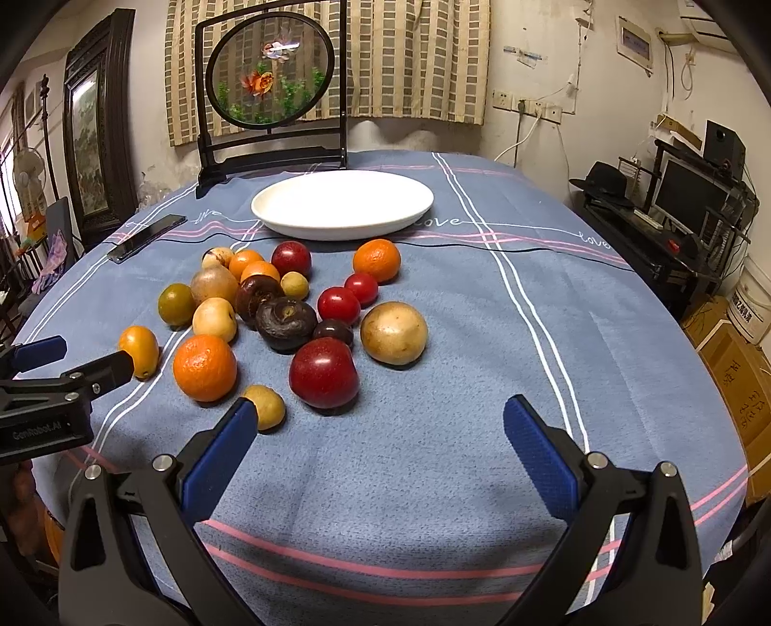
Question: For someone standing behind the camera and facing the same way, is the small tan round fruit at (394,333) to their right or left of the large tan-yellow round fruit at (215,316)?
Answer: Right

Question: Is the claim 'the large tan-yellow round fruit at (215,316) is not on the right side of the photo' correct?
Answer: Yes

